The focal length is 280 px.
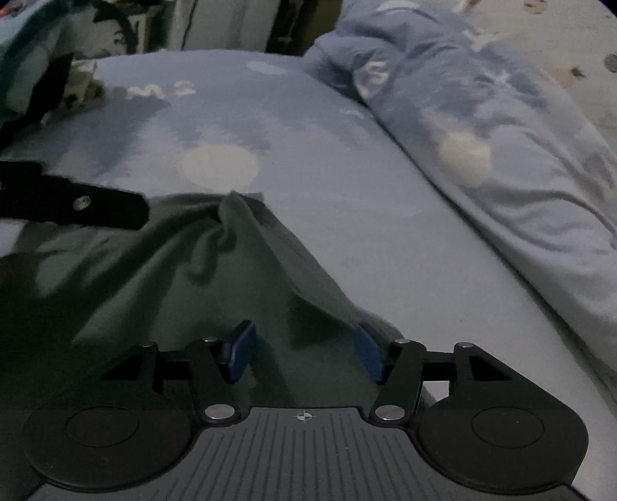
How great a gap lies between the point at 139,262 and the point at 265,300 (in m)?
0.077

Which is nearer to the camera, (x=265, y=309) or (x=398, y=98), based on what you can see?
(x=265, y=309)

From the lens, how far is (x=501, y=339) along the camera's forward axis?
0.235 metres

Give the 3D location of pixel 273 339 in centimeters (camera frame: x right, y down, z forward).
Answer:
(-1.7, 4.3, 14.9)

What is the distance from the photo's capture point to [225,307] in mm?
153

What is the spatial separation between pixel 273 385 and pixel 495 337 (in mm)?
226

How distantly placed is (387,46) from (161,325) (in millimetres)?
539

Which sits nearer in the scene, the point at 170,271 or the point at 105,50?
the point at 170,271

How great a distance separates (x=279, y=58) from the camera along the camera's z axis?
22.99 inches

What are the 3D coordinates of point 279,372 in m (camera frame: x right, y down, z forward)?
(-0.013, 0.059, 0.142)

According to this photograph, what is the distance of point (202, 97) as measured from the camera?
355mm

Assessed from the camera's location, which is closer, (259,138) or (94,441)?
(94,441)

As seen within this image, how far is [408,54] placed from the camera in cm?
37.2

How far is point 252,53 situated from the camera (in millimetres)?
569

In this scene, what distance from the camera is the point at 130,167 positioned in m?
0.234

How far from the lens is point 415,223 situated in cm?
30.0

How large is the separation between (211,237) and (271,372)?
0.090 metres
